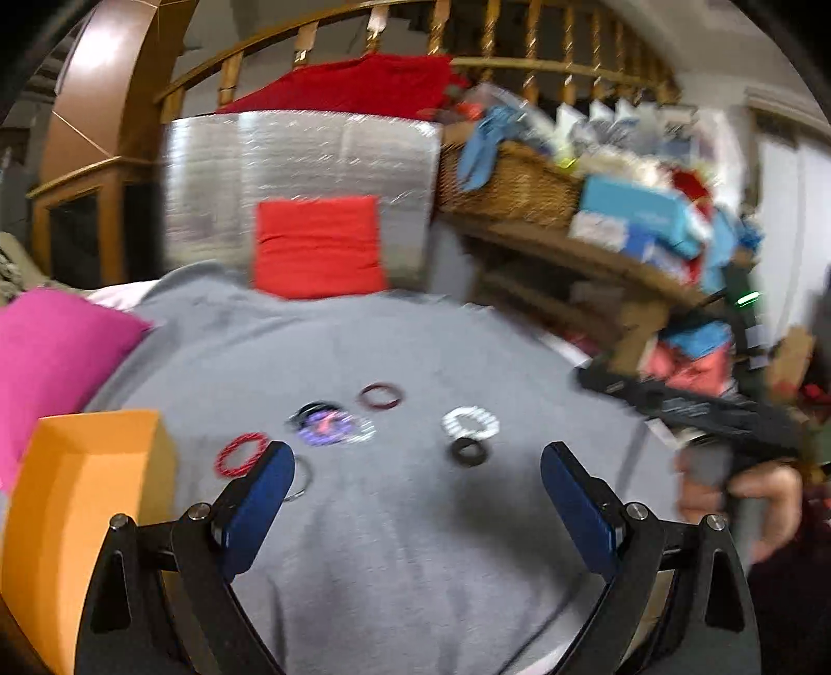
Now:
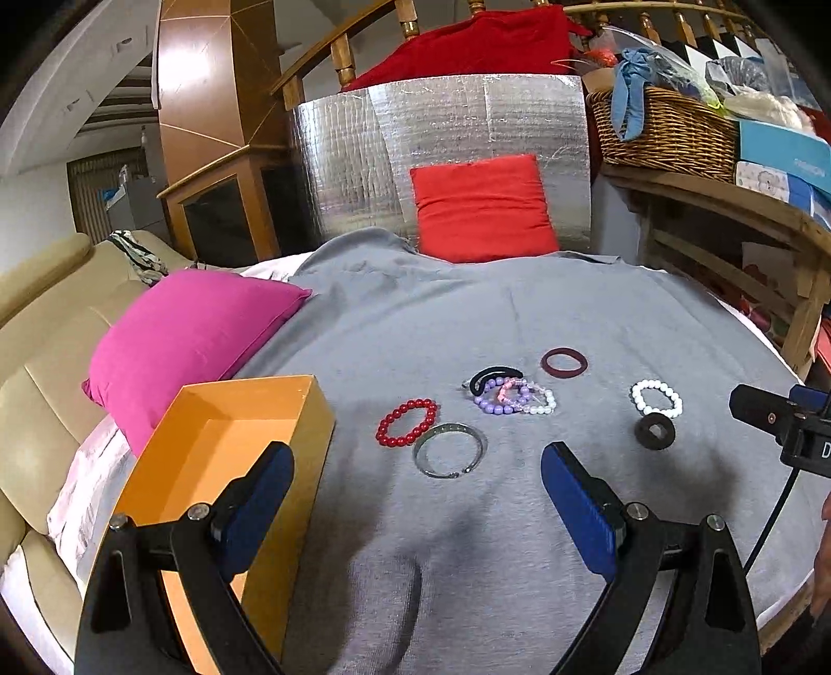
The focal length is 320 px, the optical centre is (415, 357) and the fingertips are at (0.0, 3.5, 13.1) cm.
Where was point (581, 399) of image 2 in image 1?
[397, 427]
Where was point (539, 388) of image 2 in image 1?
[357, 420]
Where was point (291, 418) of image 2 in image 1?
[140, 452]
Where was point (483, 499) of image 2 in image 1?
[316, 519]
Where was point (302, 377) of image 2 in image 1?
[149, 412]
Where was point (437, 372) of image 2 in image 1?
[266, 407]
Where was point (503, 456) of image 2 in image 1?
[328, 481]
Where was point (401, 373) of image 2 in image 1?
[235, 407]
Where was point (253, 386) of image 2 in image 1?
[105, 420]
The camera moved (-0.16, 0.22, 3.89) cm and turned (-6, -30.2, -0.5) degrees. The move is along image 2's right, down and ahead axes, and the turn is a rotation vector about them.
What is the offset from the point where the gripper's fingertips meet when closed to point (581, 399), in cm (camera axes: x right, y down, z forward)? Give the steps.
Same point in image 1: (397, 427)
Lens distortion: too large to triangulate
Estimated depth ≈ 29.4 cm
Right of the camera ≈ 17.1 cm
Down from the camera ≈ 4.3 cm
From the fingertips = (right, down, depth) - fingertips = (17.1, 4.3, 29.4) - (0.0, 3.5, 13.1) = (17.1, 0.8, 16.3) cm
Is that point where the fingertips would close? no
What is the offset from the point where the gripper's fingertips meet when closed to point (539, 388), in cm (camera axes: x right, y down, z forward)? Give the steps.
Same point in image 1: (357, 420)
Lens distortion: small
With the camera's turn undone = (357, 420) rotated by (6, 30.2, 0.5) degrees = (530, 387)
Shift in x = 530 - 539 = -9 px, too small to triangulate
Estimated depth ≈ 31.5 cm
Right of the camera ≈ 12.9 cm
Down from the camera ≈ 3.3 cm
From the fingertips = (right, down, depth) - fingertips = (12.9, 3.3, 31.5) - (0.0, 3.5, 13.1) = (12.9, -0.2, 18.4) cm
Is that point where the fingertips would close? no
